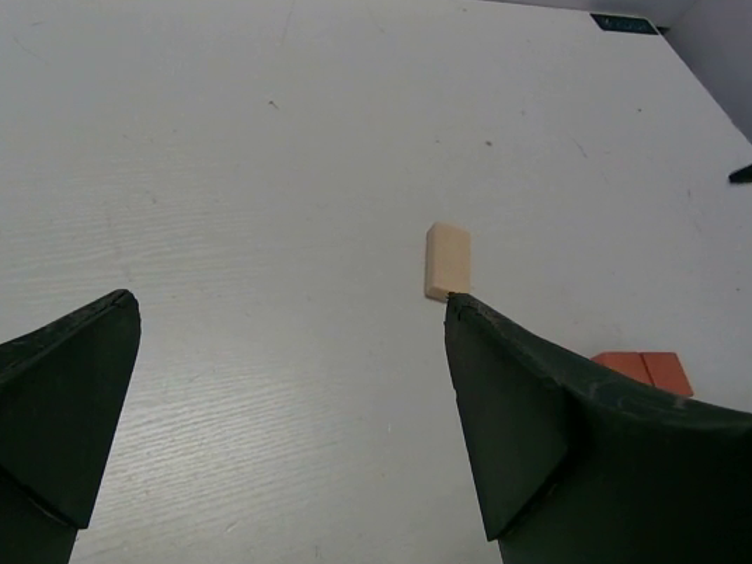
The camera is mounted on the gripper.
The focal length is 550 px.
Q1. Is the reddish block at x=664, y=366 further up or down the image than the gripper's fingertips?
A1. In the image, the reddish block at x=664, y=366 appears further down.

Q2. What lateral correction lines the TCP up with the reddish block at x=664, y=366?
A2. For the reddish block at x=664, y=366: 0.235 meters right.

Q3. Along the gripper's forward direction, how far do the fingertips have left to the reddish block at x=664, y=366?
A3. The reddish block at x=664, y=366 is 0.082 meters ahead.

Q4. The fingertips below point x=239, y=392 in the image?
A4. No.

